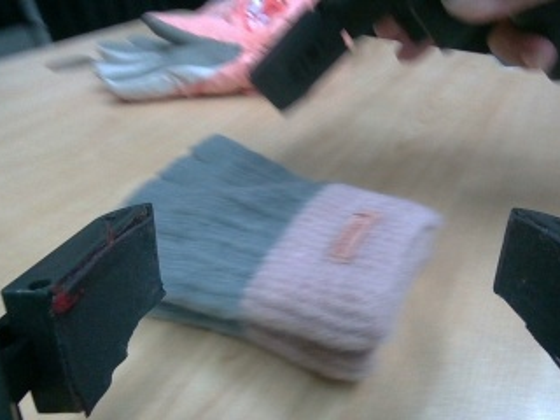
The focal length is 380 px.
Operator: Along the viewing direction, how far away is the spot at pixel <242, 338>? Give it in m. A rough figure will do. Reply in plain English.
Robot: The distance from the camera to the spot at pixel <242, 338> is 0.16m.
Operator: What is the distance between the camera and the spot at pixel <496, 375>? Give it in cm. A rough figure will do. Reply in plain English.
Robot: The camera sees the spot at pixel <496, 375> at a depth of 14cm.
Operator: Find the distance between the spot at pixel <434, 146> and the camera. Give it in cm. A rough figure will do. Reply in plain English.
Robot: The spot at pixel <434, 146> is at a depth of 27cm.
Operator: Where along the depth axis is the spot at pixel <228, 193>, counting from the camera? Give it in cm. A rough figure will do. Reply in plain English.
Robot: The spot at pixel <228, 193> appears at a camera distance of 21cm.
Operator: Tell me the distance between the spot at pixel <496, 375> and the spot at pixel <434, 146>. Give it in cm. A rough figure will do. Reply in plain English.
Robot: The segment joining the spot at pixel <496, 375> and the spot at pixel <434, 146> has a length of 17cm.
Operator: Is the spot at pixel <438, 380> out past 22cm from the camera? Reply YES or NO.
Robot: NO.
